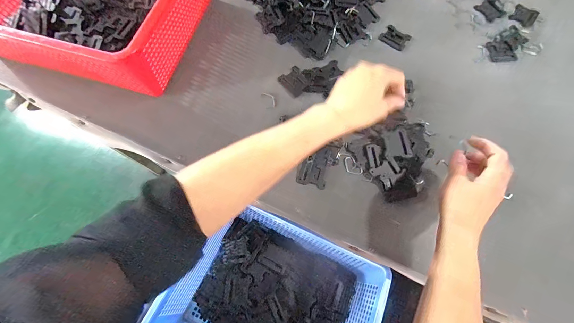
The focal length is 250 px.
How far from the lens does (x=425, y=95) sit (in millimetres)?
466

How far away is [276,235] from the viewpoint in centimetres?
45.8

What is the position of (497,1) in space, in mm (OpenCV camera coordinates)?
(442, -334, 525)

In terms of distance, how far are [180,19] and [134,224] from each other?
1.115 ft

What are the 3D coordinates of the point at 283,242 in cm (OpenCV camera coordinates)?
(-0.7, 14.7, 45.5)

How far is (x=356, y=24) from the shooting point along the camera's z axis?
48.7cm

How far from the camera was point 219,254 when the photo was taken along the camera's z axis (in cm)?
46.0

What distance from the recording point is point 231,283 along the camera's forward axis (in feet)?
1.436

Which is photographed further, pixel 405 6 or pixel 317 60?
pixel 405 6

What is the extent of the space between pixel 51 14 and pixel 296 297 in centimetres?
65.2

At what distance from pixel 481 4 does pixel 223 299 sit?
2.521 feet

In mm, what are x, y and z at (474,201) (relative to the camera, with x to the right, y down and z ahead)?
(213, 45, 284)

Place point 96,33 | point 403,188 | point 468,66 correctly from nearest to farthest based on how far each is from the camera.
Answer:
point 403,188 → point 96,33 → point 468,66

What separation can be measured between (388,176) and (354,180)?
2.00 inches

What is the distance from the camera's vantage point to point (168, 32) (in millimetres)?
376

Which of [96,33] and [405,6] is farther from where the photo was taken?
[405,6]

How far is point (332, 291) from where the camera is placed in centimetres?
43.5

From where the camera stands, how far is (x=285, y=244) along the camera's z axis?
1.491 ft

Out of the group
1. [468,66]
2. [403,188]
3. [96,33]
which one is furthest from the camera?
[468,66]

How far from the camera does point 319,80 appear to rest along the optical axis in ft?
1.463

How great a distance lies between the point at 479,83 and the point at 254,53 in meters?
0.424

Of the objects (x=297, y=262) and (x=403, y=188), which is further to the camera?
(x=297, y=262)

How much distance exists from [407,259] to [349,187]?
125 mm
